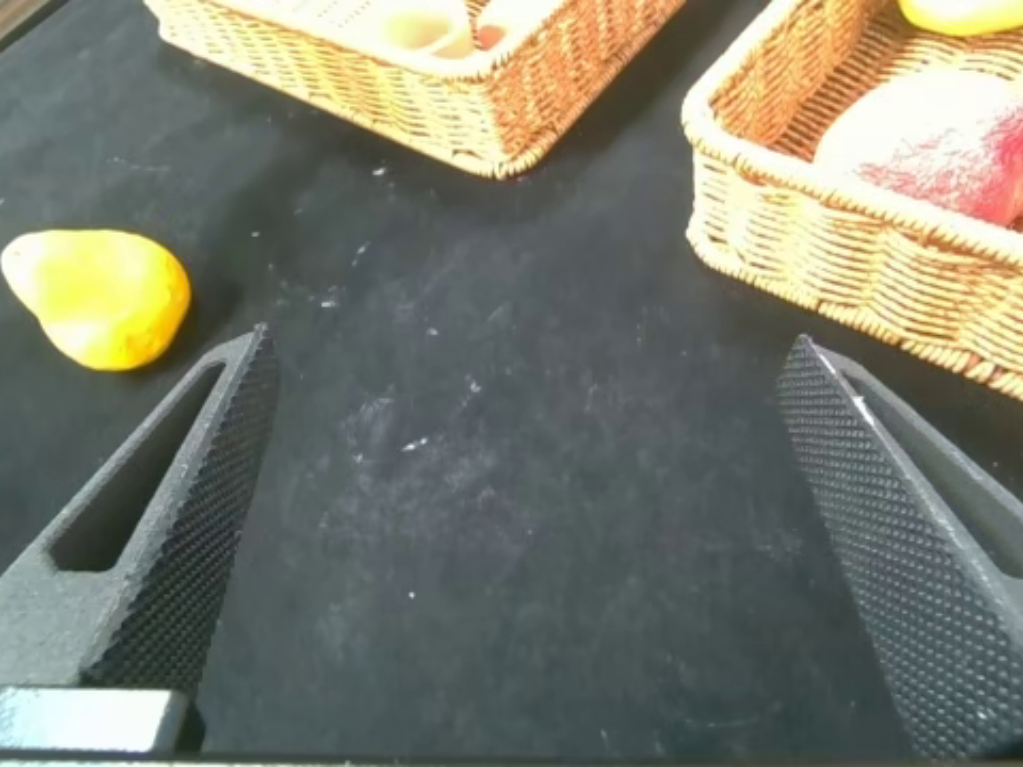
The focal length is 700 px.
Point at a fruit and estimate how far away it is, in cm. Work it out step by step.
Position in the image: (934, 137)
Edges: (918, 196), (959, 73)
Size in the image = sqrt((959 - 918)^2 + (196 - 73)^2) = 130 px
Real size: about 4.3 cm
Distance from the camera = focal length * real size / size in the image = 700 * 4.3 / 130 = 23.2 cm
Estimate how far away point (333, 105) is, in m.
0.430
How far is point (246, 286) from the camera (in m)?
0.382
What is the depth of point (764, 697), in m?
0.217
